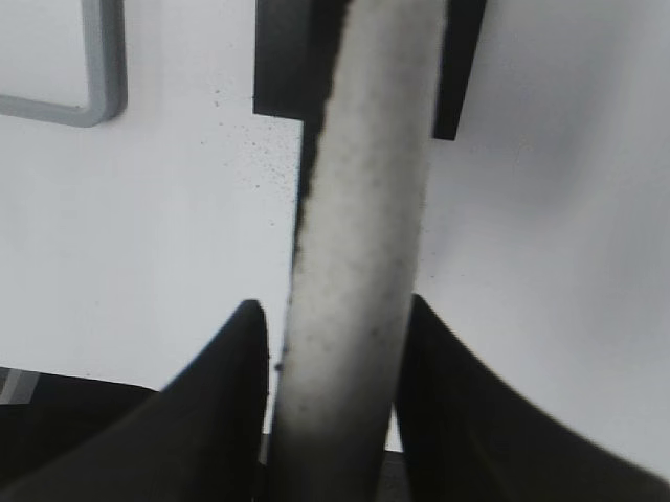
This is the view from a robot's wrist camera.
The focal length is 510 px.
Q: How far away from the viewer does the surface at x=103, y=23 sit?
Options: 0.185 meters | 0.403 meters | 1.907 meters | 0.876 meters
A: 0.185 meters
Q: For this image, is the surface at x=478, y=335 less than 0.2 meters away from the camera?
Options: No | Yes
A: No
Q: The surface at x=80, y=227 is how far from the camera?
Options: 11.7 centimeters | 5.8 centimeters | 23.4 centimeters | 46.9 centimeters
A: 23.4 centimeters
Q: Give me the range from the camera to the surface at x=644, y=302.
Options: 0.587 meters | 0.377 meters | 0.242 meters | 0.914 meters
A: 0.242 meters
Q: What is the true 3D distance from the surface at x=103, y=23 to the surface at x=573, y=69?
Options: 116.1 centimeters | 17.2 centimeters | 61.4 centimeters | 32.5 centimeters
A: 17.2 centimeters
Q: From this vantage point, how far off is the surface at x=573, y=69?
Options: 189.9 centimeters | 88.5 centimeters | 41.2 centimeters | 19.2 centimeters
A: 19.2 centimeters
